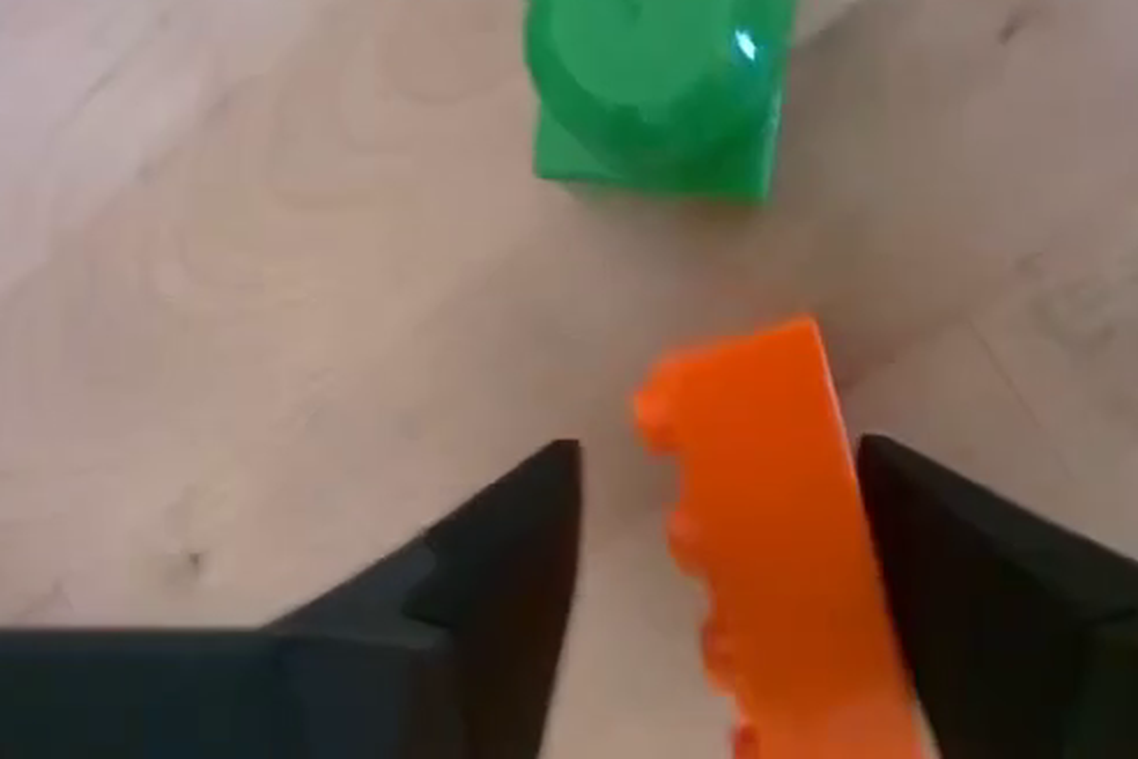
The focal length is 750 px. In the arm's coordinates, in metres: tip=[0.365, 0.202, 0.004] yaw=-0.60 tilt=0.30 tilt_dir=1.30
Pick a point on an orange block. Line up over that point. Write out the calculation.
Orange block: pixel (771, 538)
Where the gripper would land: (718, 482)
Offset right in the picture ≈ 0.006 m
Offset up in the picture ≈ 0.000 m
Picture right, in the arm's axes = (cos(yaw), sin(yaw)) = (cos(-0.60), sin(-0.60)) = (0.825, -0.565)
Picture up, in the arm's axes = (-sin(yaw), cos(yaw)) = (0.565, 0.825)
Move = offset right × picture right + offset up × picture up = 0.006 × (0.825, -0.565) + 0.000 × (0.565, 0.825) = (0.005, -0.003) m
New position = tip + move = (0.365, 0.202) + (0.005, -0.003) = (0.370, 0.199) m
Distance to move = √(0.005² + (-0.003)²) = 0.006 m
Lined up before moving (within 0.02 m)? 0.006 < 0.02, so yes
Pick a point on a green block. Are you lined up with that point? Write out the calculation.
Green block: pixel (658, 54)
Where the gripper would land: (718, 482)
Offset right in the picture ≈ -0.006 m
Offset up in the picture ≈ 0.052 m
Picture right, in the arm's axes = (cos(yaw), sin(yaw)) = (cos(-0.60), sin(-0.60)) = (0.825, -0.565)
Picture up, in the arm's axes = (-sin(yaw), cos(yaw)) = (0.565, 0.825)
Move = offset right × picture right + offset up × picture up = -0.006 × (0.825, -0.565) + 0.052 × (0.565, 0.825) = (0.024, 0.046) m
New position = tip + move = (0.365, 0.202) + (0.024, 0.046) = (0.389, 0.248) m
Distance to move = √(0.024² + 0.046²) = 0.052 m
Lined up (within 0.02 m)? 0.052 ≥ 0.02, so no
